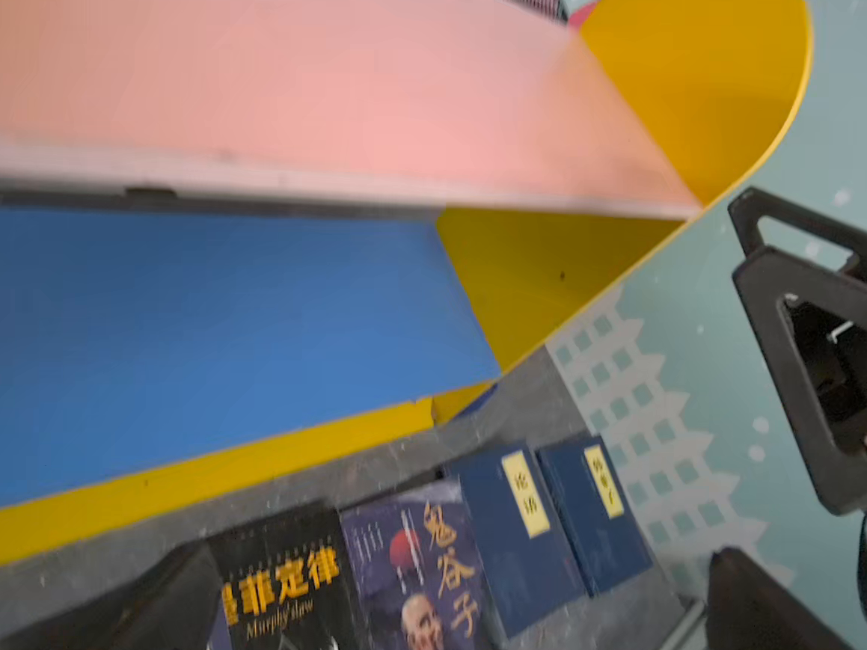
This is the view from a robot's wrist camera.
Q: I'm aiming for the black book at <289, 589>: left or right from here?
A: From what I can see, left.
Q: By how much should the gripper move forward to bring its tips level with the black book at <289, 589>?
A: The black book at <289, 589>: 23.1 cm.
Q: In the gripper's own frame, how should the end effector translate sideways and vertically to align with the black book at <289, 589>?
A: It's 14.8 cm to the left and 34.2 cm down.
